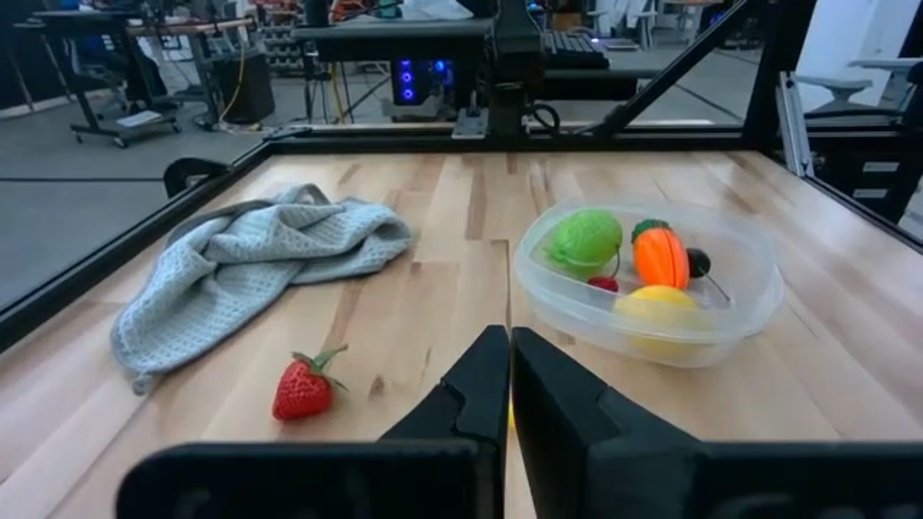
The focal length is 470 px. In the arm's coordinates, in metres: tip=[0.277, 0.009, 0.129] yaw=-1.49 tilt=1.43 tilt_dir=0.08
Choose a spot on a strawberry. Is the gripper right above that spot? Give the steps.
Strawberry: at (302, 389)
Where the gripper would land: below the picture
Gap right in the picture: about -0.107 m
Gap up in the picture: about 0.114 m
Picture right, in the arm's axes = (cos(yaw), sin(yaw)) = (cos(-1.49), sin(-1.49)) = (0.081, -0.997)
Picture up, in the arm's axes = (-sin(yaw), cos(yaw)) = (0.997, 0.081)
Move = gap right * picture right + gap up * picture up = -0.107 * (0.081, -0.997) + 0.114 * (0.997, 0.081) = (0.105, 0.116) m
Goal = tip + move = (0.277, 0.009) + (0.105, 0.116) = (0.382, 0.125) m
Length of the move = sqrt(0.105^2 + 0.116^2) = 0.156 m
Lined up (within 0.02 m)? 0.156 >= 0.02, so no
